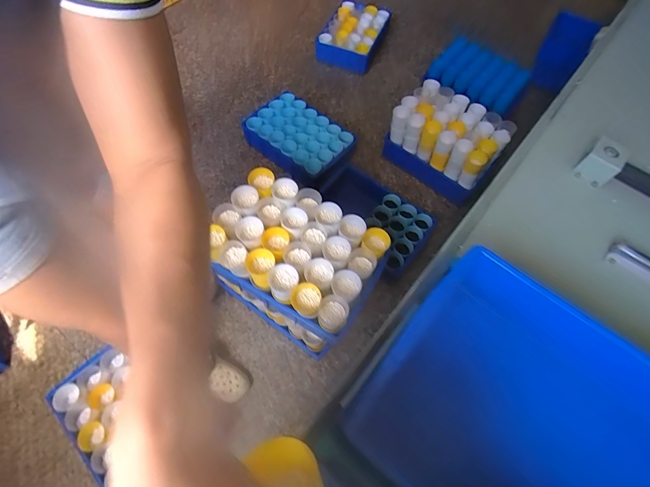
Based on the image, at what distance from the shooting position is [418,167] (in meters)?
1.259

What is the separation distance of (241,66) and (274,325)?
1.233 m

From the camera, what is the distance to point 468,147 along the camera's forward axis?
1102 millimetres

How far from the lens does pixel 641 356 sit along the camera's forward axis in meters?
0.348

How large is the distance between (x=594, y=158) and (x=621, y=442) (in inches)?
18.04

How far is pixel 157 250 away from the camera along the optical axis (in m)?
0.225

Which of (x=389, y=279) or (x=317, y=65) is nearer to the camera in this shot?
(x=389, y=279)

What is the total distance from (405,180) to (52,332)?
1.269 meters

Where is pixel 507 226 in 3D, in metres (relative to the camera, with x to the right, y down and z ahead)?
(0.442, -0.041, 0.821)

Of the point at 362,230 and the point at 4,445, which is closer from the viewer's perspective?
the point at 362,230

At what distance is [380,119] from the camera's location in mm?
1432

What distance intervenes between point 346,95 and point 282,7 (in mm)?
735

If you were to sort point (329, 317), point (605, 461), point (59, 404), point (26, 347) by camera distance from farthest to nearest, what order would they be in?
point (26, 347)
point (59, 404)
point (329, 317)
point (605, 461)

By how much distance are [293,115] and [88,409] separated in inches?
44.49

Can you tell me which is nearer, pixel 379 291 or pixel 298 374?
pixel 298 374

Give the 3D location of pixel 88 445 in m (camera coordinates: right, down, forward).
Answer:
(-0.568, 0.485, 0.816)

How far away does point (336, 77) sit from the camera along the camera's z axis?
155.1 centimetres

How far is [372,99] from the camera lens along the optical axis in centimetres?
149.0

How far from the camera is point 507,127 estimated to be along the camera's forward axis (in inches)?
43.92

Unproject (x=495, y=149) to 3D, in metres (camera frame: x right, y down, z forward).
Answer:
(0.537, -0.295, 1.068)

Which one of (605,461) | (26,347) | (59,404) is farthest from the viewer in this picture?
(26,347)

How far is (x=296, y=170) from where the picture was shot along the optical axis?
1.235m

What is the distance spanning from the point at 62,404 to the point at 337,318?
0.742 m
